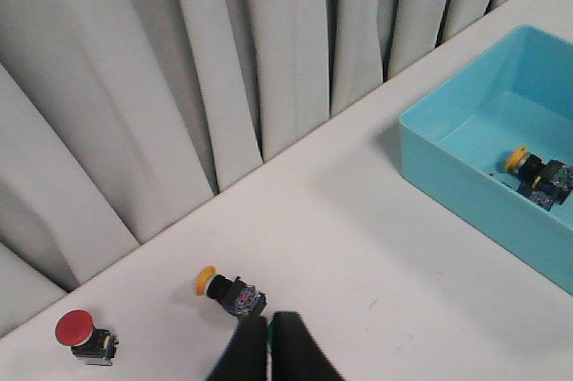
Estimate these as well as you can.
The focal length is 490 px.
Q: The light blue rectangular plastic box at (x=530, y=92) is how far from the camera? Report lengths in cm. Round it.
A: Somewhere near 67 cm.
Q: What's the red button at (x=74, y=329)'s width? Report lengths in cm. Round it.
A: Maybe 4 cm.
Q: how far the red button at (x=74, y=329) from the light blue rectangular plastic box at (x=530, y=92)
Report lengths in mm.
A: About 639 mm apart.
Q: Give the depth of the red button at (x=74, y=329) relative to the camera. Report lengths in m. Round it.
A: 0.49 m, roughly.
